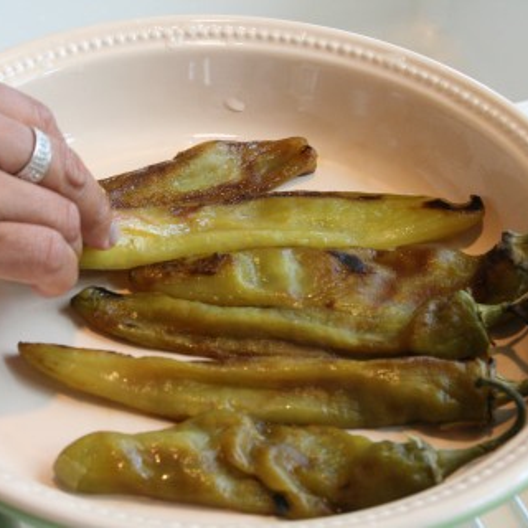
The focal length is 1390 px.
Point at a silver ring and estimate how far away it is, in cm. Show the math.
Pixel: (37, 159)
Endpoints: (32, 182), (45, 132)
Apparent size = sqrt((45 - 32)^2 + (182 - 132)^2) = 52 px
Actual size: about 1.9 cm
Distance = focal length * actual size / apparent size = 1390 * 1.9 / 52 = 50.8 cm
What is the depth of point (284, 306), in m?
0.56
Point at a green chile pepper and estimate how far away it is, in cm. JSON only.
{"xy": [286, 386], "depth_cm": 52.8}
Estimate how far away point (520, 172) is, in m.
0.59
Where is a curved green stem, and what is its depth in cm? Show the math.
Pixel: (490, 444)
Endpoints: (446, 476), (518, 393)
Apparent size = sqrt((518 - 446)^2 + (476 - 393)^2) = 110 px
Actual size: about 3.9 cm
Distance = focal length * actual size / apparent size = 1390 * 3.9 / 110 = 49.3 cm
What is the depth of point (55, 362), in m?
0.53
